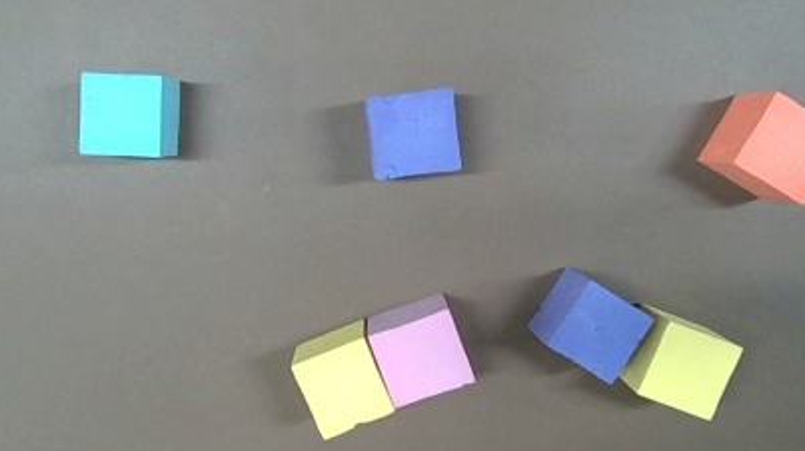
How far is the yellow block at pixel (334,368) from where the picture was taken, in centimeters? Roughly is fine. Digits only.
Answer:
57
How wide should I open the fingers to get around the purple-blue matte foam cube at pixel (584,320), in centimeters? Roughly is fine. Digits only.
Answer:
8
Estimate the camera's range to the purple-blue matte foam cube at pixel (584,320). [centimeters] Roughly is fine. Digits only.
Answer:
57
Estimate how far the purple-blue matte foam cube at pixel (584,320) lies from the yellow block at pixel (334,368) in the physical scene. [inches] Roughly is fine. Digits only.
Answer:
7
